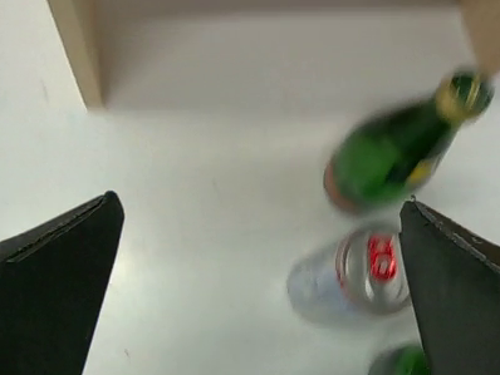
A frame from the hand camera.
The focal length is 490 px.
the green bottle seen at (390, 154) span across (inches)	2
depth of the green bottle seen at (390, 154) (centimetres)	32
